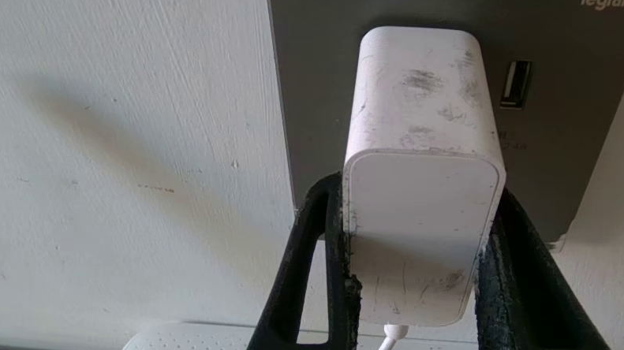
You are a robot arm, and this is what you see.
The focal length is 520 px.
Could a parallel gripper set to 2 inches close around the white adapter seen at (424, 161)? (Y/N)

Y

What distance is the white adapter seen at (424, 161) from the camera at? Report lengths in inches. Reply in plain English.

The white adapter seen at (424, 161) appears at a camera distance of 3.7 inches.

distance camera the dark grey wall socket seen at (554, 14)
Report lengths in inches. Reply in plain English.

The range from the camera to the dark grey wall socket seen at (554, 14) is 4.5 inches.

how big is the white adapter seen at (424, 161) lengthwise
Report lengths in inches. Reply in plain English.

Based on the photo, the length of the white adapter seen at (424, 161) is estimated at 2.7 inches.

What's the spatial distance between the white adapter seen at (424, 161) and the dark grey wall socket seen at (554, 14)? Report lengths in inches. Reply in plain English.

A straight line from the white adapter seen at (424, 161) to the dark grey wall socket seen at (554, 14) would be 2.0 inches long.

